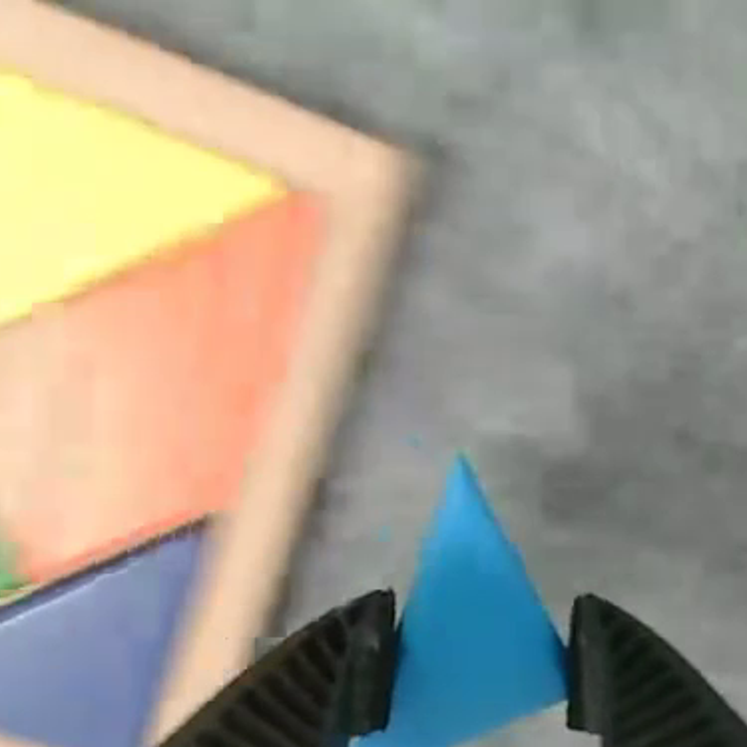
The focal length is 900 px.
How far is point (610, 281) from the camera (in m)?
0.143
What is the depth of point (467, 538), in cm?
11.6
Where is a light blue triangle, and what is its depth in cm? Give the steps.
Position in the image: (467, 580)
Edges: (399, 619), (564, 677)
Apparent span = √((564 − 399)² + (677 − 619)²) = 175 px
Physical span ≈ 2.3 cm
Distance = focal length × physical span ÷ apparent span = 900 × 2.3 ÷ 175 = 11.8 cm
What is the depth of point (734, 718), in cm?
10.1
